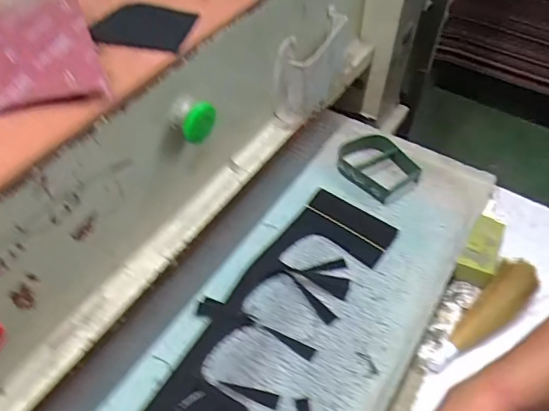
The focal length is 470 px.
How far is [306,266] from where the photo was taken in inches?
23.38

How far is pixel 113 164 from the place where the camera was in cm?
37.6

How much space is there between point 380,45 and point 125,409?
60.2cm

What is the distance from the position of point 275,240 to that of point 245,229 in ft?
0.147

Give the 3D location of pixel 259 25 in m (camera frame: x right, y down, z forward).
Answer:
(-0.015, -0.183, 0.472)

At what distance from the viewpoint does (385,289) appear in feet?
1.860

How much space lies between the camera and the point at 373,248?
0.597 m

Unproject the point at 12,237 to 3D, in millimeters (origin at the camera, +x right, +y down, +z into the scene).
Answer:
(-179, 22, 318)

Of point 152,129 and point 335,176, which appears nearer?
point 152,129

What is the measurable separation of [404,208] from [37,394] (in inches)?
19.10

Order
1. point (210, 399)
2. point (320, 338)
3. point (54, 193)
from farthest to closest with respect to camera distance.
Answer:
point (320, 338), point (210, 399), point (54, 193)

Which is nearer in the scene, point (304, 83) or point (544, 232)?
point (304, 83)

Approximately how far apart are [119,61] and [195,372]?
325 mm

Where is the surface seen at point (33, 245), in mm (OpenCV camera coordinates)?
(-175, 29, 336)

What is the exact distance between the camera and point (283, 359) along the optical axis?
1.680ft

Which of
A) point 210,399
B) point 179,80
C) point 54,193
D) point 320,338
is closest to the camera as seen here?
point 54,193

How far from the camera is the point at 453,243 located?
61.8 centimetres

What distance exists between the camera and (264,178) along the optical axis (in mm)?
675

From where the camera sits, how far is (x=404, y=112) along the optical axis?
89.8 cm

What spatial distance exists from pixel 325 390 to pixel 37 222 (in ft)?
1.085

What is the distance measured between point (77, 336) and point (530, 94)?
2.602m

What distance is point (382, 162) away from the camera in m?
0.693

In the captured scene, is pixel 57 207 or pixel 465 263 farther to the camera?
pixel 465 263
